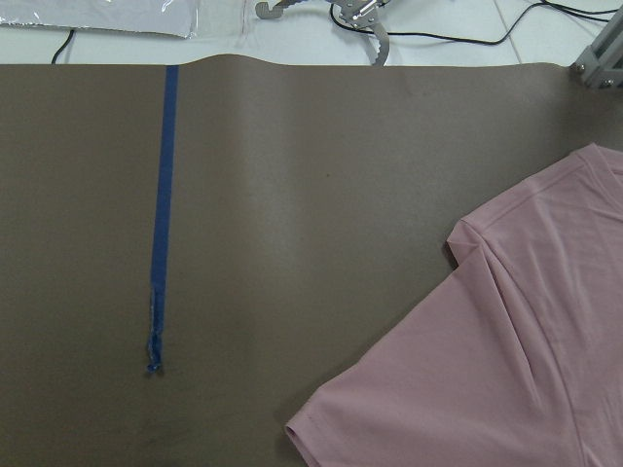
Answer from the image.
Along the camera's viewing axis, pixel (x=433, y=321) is 0.301 meters out.
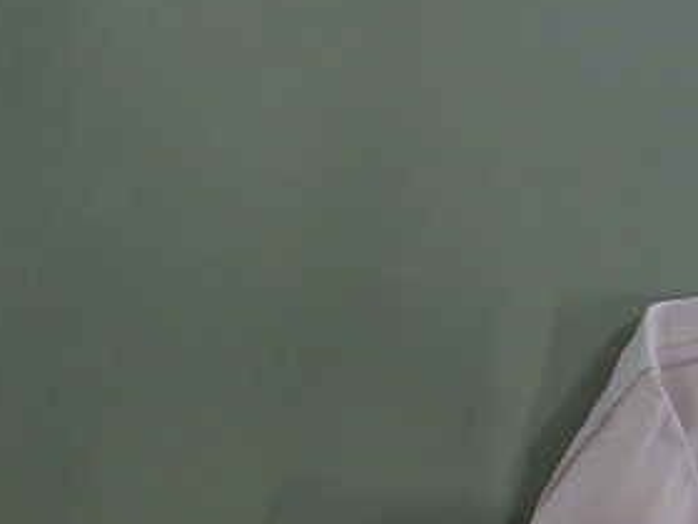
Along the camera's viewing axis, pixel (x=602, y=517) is 0.265 meters out.
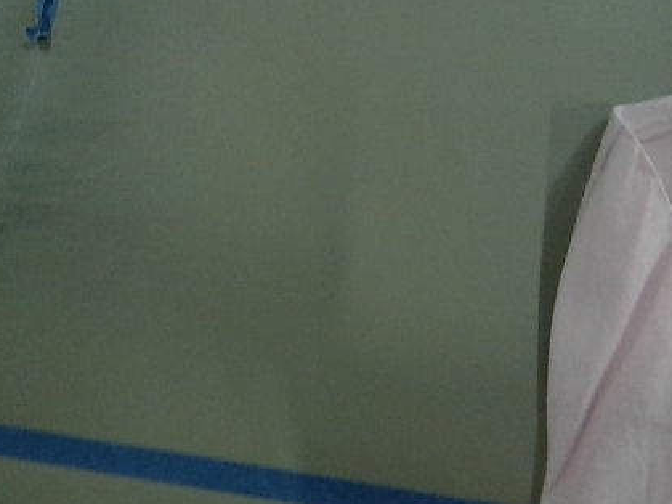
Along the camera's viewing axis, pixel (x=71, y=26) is 0.306 meters out.
